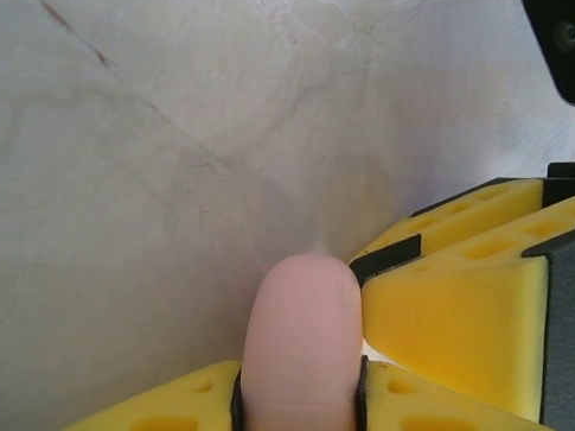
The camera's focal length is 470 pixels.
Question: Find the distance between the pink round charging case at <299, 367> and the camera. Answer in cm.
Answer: roughly 7.2 cm

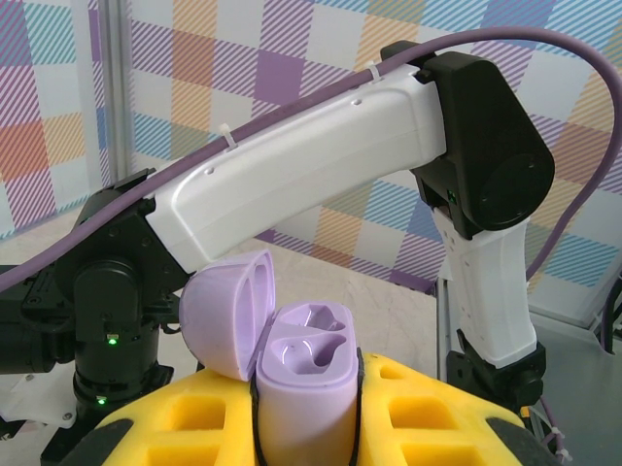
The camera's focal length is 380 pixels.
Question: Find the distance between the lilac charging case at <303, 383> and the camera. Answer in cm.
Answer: roughly 7.2 cm

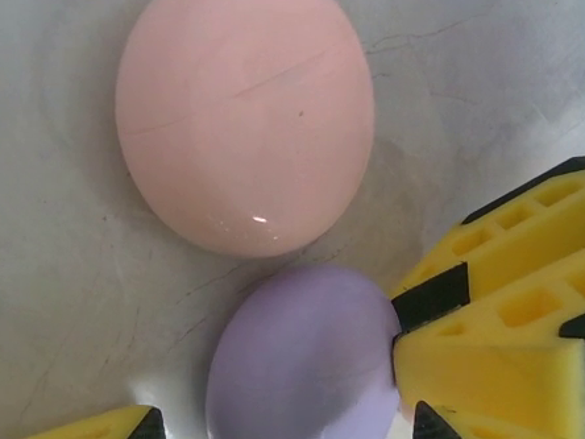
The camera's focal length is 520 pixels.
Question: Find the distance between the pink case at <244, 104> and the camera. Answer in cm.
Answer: roughly 7.7 cm

